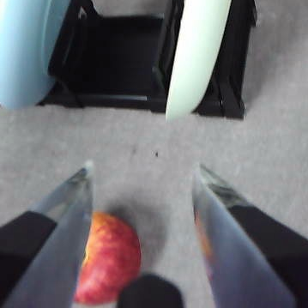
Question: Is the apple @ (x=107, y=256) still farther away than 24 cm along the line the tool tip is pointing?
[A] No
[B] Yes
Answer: [A] No

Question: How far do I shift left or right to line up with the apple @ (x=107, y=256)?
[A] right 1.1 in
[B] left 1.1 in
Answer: [B] left 1.1 in

